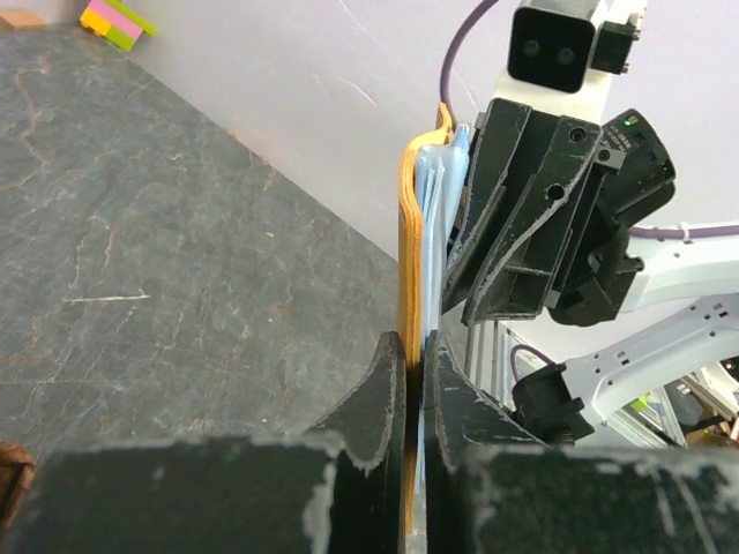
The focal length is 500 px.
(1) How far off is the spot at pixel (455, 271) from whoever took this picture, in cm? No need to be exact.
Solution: 21 cm.
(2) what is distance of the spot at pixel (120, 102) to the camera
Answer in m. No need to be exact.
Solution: 0.66 m.
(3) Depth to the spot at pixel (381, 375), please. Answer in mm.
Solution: 105 mm.
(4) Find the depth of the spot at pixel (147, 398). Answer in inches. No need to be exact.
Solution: 16 in.
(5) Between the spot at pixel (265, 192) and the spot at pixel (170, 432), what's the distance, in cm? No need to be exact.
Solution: 39 cm.
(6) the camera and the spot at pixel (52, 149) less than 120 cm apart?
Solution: Yes.
